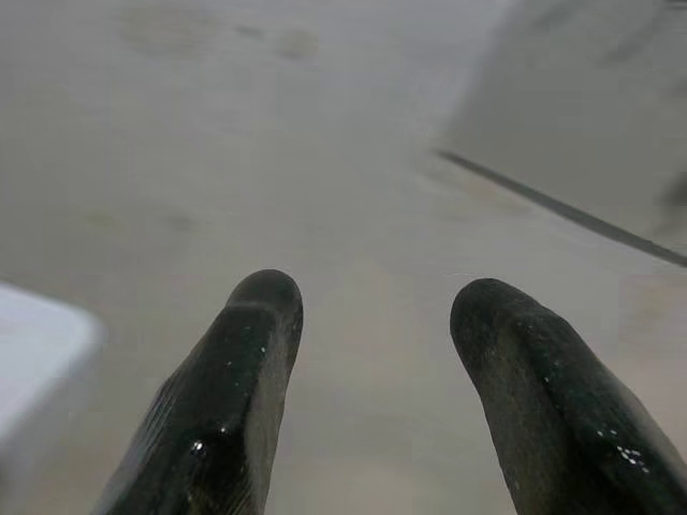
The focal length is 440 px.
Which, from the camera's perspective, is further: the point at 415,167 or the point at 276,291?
the point at 415,167

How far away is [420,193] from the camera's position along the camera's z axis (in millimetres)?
381

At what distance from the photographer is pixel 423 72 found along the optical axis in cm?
33.9

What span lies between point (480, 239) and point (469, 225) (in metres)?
0.02

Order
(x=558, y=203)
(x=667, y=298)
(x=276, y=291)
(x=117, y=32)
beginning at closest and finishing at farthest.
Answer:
1. (x=276, y=291)
2. (x=117, y=32)
3. (x=558, y=203)
4. (x=667, y=298)

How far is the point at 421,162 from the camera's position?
369mm

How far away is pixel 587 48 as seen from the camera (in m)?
0.33

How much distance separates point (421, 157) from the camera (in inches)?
14.46

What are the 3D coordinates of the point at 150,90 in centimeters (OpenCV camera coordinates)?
(-15.7, -13.2, 34.4)

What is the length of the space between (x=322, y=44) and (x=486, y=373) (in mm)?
310

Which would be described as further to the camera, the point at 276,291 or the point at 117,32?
the point at 117,32

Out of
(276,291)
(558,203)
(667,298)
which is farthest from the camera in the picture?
(667,298)

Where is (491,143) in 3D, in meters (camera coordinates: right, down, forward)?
(0.118, -0.095, 0.361)

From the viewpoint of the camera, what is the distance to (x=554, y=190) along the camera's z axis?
1.238 ft

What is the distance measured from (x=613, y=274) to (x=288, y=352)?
42.1 centimetres

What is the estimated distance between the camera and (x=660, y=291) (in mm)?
422

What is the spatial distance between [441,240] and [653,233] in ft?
0.62

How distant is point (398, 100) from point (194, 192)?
7.51 inches

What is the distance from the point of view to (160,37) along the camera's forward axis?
0.33 metres

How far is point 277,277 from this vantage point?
0.10 metres

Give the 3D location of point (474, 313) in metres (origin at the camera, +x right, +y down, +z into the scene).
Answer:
(0.027, 0.012, 0.092)

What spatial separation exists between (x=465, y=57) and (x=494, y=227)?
14.7cm

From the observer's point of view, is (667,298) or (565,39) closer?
(565,39)
